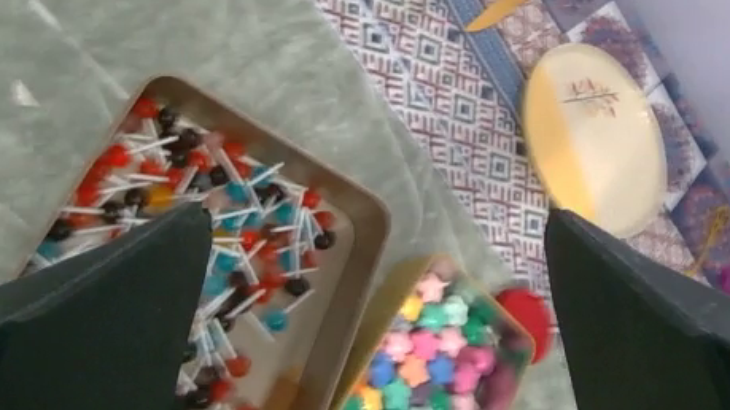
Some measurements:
> In the photo, does the red lid seen at column 522, row 302 appear to the left of the hand?
No
> What's the distance from my viewpoint to the red lid seen at column 522, row 302? No need to be exact.
52 cm
